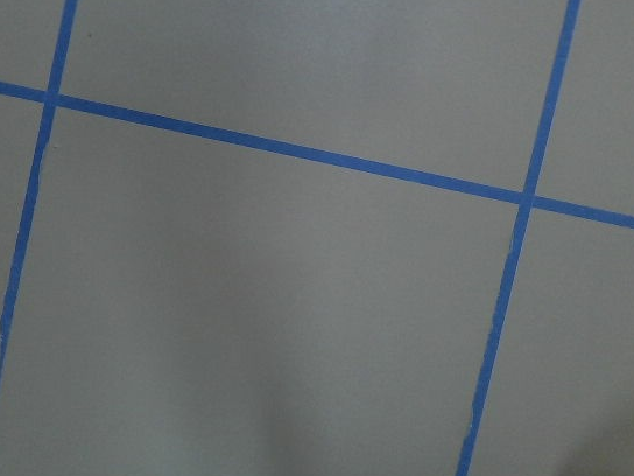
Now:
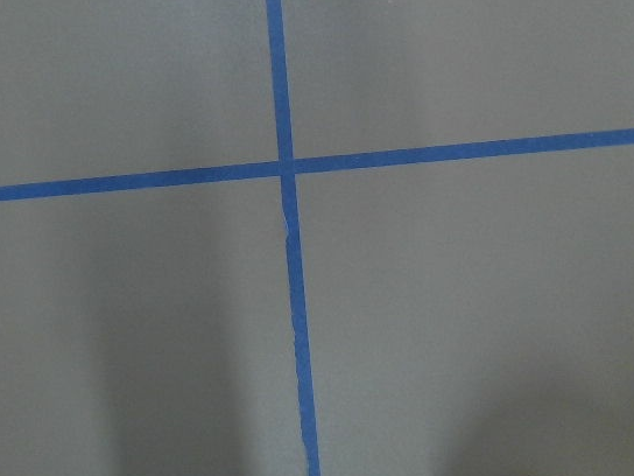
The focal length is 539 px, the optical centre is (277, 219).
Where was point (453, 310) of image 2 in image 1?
[613, 345]
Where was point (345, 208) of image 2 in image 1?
[560, 244]
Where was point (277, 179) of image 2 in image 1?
[516, 206]
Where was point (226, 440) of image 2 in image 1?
[414, 390]
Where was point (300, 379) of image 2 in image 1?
[483, 362]
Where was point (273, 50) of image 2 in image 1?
[545, 105]
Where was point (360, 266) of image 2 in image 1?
[556, 292]
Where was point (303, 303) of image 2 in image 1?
[504, 307]
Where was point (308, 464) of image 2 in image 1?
[469, 425]
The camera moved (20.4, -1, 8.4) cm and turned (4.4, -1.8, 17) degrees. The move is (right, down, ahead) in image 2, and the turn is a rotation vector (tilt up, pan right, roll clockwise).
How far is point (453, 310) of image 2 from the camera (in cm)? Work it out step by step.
Match in image 1: (613, 345)
Lens distortion: small
With the camera's turn undone = (613, 345) rotated by (-4.4, 1.8, -17) degrees = (671, 281)
Shift in x = 671 - 453 = 218 px
Pixels from centre = 671 - 277 = 394 px
Depth = (focal length * move right - pixels from centre * move ahead) / shift = (539 * 20.4 - 394 * 8.4) / 218 = (10995.6 - 3309.6) / 218 = 7686 / 218 = 35.3 cm
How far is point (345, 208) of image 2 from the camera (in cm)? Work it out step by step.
Match in image 1: (560, 244)
Lens distortion: small
With the camera's turn undone = (560, 244) rotated by (-4.4, 1.8, -17) degrees = (583, 198)
Shift in x = 583 - 345 = 238 px
Pixels from centre = 583 - 277 = 306 px
Depth = (focal length * move right - pixels from centre * move ahead) / shift = (539 * 20.4 - 306 * 8.4) / 238 = (10995.6 - 2570.4) / 238 = 8425.2 / 238 = 35.4 cm
